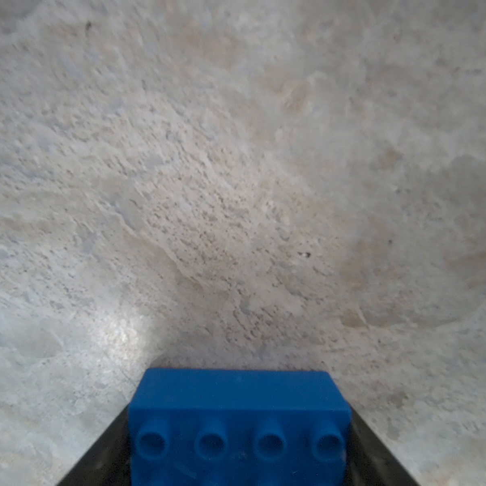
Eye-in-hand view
Robot, how far are your fingertips from the blue brick? (in meters) Answer: About 0.02 m
